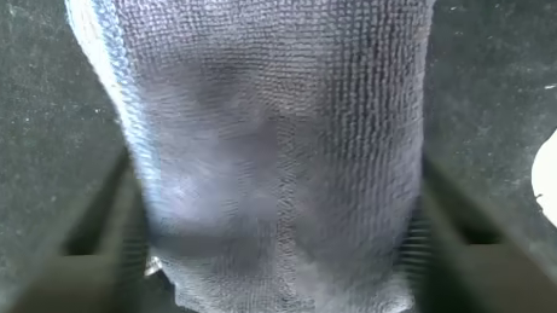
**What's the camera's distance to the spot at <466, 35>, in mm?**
The camera is separated from the spot at <466, 35> by 122 mm.

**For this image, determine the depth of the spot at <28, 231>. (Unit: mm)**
From the viewpoint of this photo, the spot at <28, 231> is 141 mm away.

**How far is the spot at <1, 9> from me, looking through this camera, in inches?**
The spot at <1, 9> has a depth from the camera of 3.8 in.

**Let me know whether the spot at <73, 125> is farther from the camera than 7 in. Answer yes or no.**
no

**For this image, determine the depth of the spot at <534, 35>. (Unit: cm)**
In camera coordinates, the spot at <534, 35> has a depth of 12.5 cm.

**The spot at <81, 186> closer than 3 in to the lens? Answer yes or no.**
no

